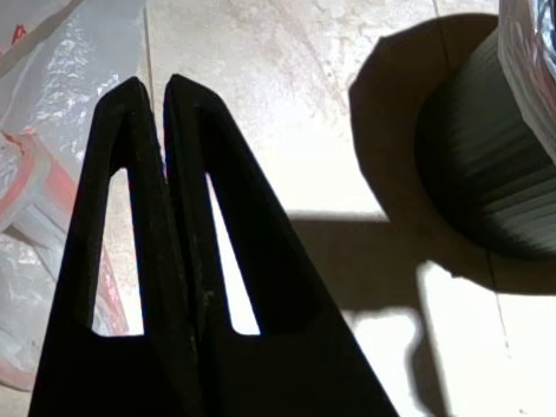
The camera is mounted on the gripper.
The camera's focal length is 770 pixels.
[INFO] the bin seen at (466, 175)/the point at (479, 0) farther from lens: The point at (479, 0).
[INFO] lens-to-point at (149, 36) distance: 83.6 centimetres.
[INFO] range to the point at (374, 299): 81.4 centimetres.
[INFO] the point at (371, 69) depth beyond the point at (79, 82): 15.3 centimetres.
